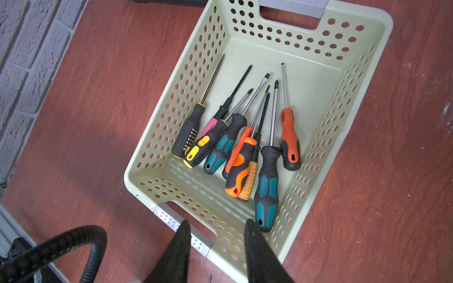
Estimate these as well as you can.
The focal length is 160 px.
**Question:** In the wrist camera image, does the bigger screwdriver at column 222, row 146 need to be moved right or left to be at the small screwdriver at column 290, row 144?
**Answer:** right

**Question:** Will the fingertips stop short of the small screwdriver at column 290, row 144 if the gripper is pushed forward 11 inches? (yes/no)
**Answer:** no

